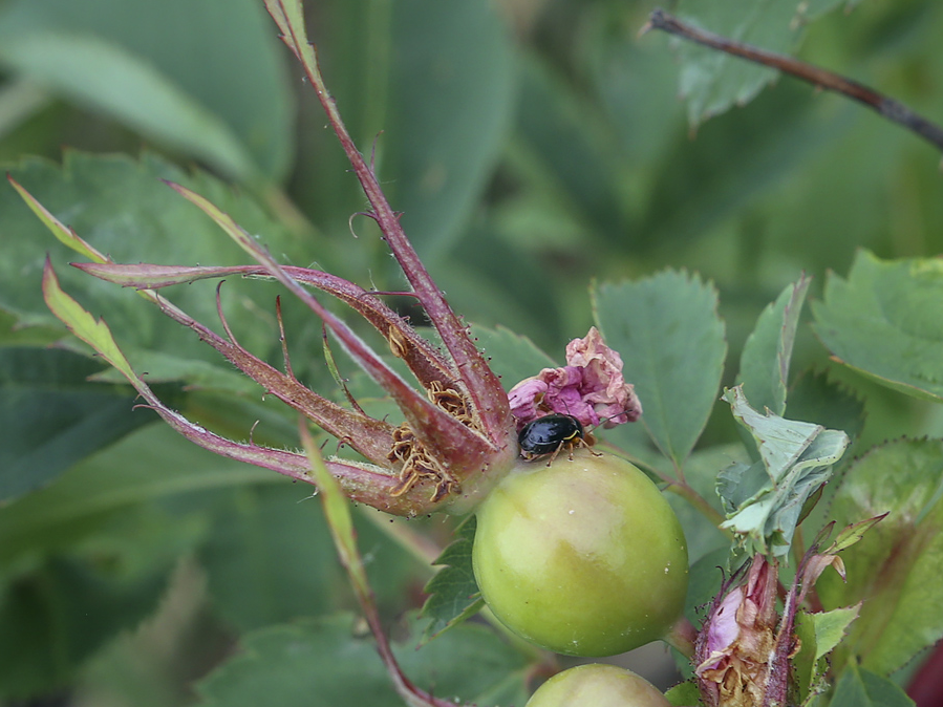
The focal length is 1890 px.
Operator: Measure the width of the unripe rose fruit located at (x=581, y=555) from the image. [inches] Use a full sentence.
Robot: A gripper closing on the unripe rose fruit located at (x=581, y=555) needs an opening of about 0.5 in.
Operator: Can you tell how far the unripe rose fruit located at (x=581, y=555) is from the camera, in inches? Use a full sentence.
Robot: The camera is separated from the unripe rose fruit located at (x=581, y=555) by 4.0 in.
